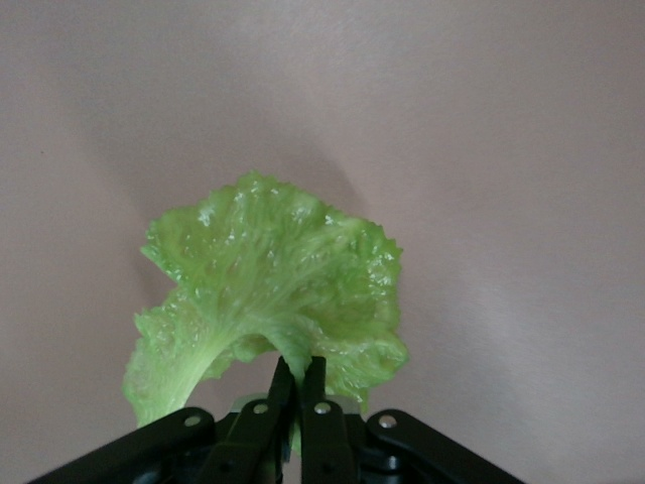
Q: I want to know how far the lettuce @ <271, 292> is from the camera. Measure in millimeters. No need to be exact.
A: 147 mm.
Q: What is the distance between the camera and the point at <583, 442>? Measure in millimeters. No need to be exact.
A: 245 mm.
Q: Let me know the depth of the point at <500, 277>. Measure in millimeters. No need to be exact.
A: 226 mm.
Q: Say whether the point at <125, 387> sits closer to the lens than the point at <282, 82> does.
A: Yep.
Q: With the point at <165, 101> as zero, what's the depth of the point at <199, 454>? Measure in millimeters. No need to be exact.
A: -113 mm.
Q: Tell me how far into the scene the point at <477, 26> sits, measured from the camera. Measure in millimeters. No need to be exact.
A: 200 mm.
